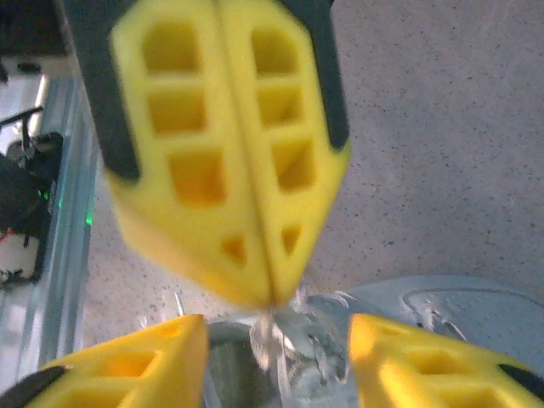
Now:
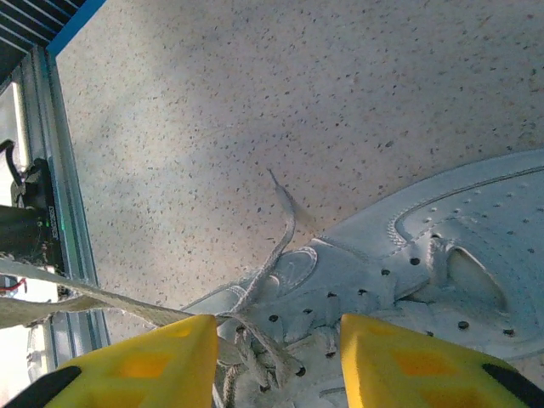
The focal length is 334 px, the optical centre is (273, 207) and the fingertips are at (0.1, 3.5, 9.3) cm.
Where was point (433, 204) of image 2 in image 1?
[430, 292]
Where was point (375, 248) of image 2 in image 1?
[388, 309]
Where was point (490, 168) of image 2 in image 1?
[463, 281]
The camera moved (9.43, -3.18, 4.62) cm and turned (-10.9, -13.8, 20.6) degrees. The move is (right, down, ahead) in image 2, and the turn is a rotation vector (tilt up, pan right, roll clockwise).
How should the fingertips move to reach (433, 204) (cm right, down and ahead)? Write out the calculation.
Match in image 1: (430, 292)
Lens distortion: small
Without the rotation = (430, 292) rotated by (10.9, 13.8, -20.6) degrees = (551, 151)
Parallax in x = 551 - 433 = 118 px
Pixels from centre = 551 - 273 = 278 px
Depth = (focal length × move right - pixels from centre × move ahead) / parallax = (334 × 9.43 - 278 × 4.62) / 118 = (3149.62 - 1284.36) / 118 = 1865.26 / 118 = 15.8 cm
Right of the camera = (x - centre x) × depth / focal length = (433 - 273) × 15.8 / 334 = 7.6 cm
Down from the camera = (y - centre y) × depth / focal length = (204 - 207) × 15.8 / 334 = -0.1 cm
Offset = (right, down, depth) - fingertips = (7.6, -0.1, 15.8) - (0.1, 3.5, 9.3) = (7.5, -3.6, 6.5) cm
Between the fingers? no
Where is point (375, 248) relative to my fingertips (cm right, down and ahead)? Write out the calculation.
Match in image 1: (388, 309)
Lens distortion: small
Without the rotation = (388, 309) rotated by (10.9, 13.8, -20.6) degrees = (503, 186)
Parallax in x = 503 - 375 = 128 px
Pixels from centre = 503 - 273 = 230 px
Depth = (focal length × move right - pixels from centre × move ahead) / parallax = (334 × 9.43 - 230 × 4.62) / 128 = (3149.62 - 1062.6) / 128 = 2087.02 / 128 = 16.3 cm
Right of the camera = (x - centre x) × depth / focal length = (375 - 273) × 16.3 / 334 = 5.0 cm
Down from the camera = (y - centre y) × depth / focal length = (248 - 207) × 16.3 / 334 = 2.0 cm
Offset = (right, down, depth) - fingertips = (5.0, 2.0, 16.3) - (0.1, 3.5, 9.3) = (4.9, -1.5, 7.0) cm
Between the fingers? no
